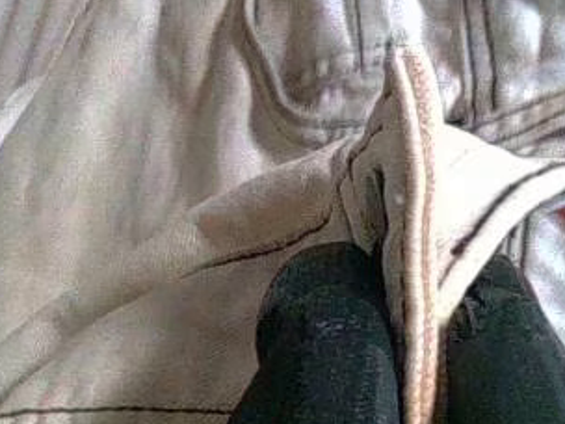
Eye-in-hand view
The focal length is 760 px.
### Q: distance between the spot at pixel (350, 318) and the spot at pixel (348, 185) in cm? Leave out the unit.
2.5

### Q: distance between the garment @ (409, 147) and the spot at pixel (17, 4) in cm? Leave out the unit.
62.4

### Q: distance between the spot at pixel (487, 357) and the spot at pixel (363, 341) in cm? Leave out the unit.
1.1

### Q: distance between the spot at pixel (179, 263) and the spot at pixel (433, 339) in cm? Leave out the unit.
6.5

